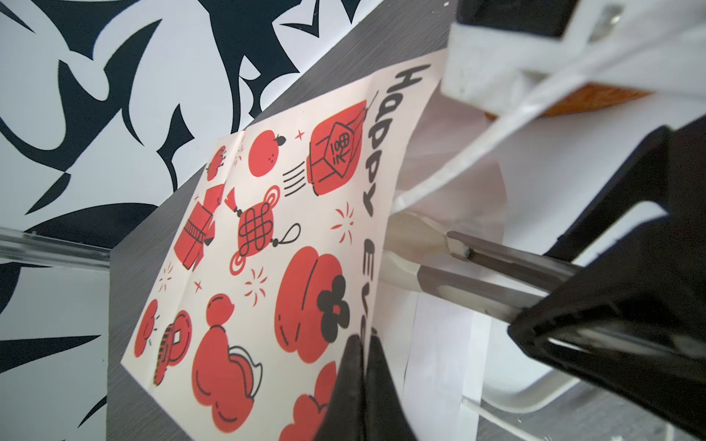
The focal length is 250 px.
camera to pixel <401, 42> distance pls
[cm] A rough figure will do.
Looks like 36 centimetres.
Distance, pixel <401, 42> to pixel <578, 278> (cm)? A rough figure will do.
roughly 38 centimetres
Which sits closer to the camera, pixel <215, 309> or pixel <652, 391>, in this frame?
Pretty sure it's pixel <652, 391>.
